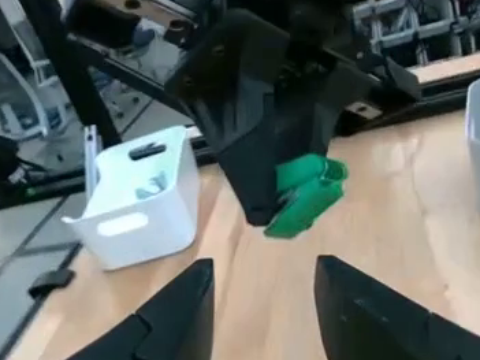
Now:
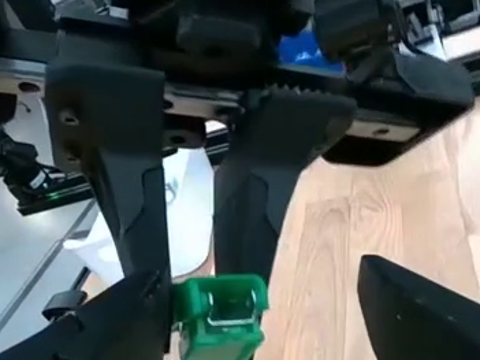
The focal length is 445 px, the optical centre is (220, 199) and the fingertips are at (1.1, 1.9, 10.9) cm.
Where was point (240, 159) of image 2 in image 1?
[302, 104]
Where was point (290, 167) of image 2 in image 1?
[333, 112]
